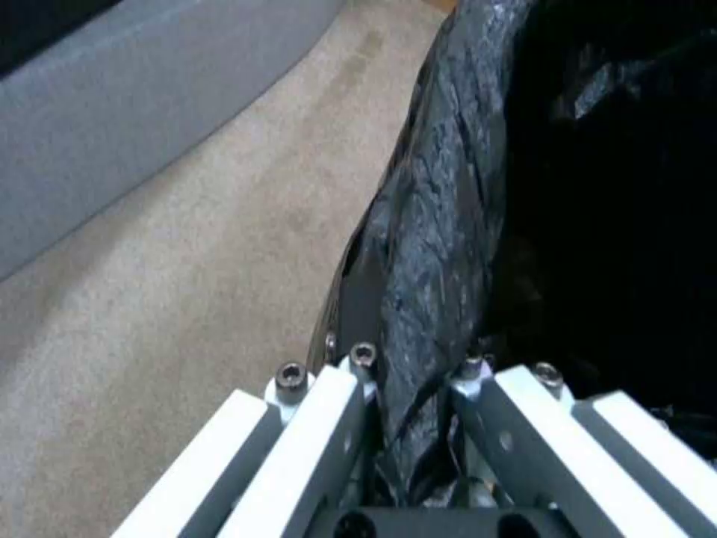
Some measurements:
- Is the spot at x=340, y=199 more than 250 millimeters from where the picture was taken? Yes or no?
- Yes
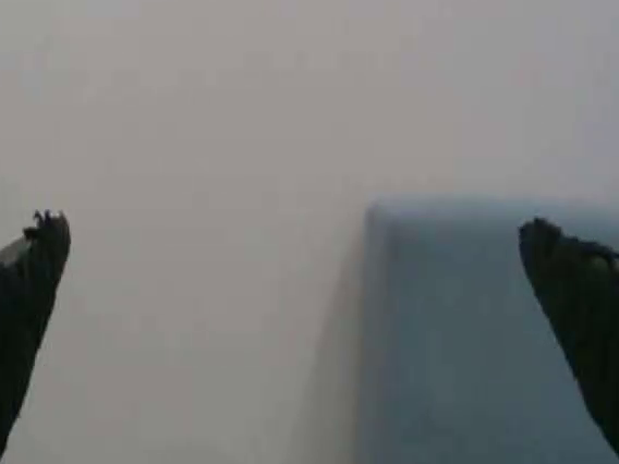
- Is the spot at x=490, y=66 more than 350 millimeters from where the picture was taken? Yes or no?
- Yes
